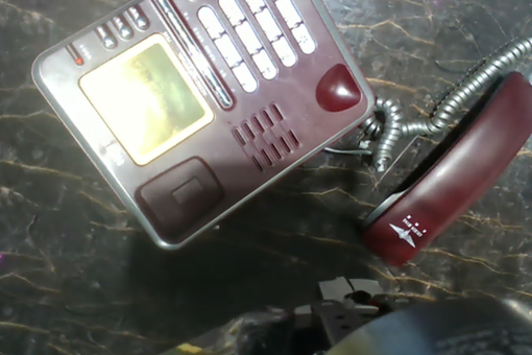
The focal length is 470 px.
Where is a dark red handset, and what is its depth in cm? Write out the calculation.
Pixel: (418, 212)
Endpoints: (440, 157), (480, 196)
Size in pixels = √((480 − 440)² + (196 − 157)²) = 56 px
Real size ≈ 4.8 cm
Depth = focal length × real size ÷ size in pixels = 470 × 4.8 ÷ 56 = 40.3 cm
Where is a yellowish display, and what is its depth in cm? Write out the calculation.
Pixel: (140, 90)
Endpoints: (118, 56), (175, 144)
Size in pixels = √((175 − 118)² + (144 − 56)²) = 105 px
Real size ≈ 7.2 cm
Depth = focal length × real size ÷ size in pixels = 470 × 7.2 ÷ 105 = 32.2 cm
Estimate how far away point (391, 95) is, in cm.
40.9
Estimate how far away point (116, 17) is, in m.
0.331
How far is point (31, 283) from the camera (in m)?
0.424
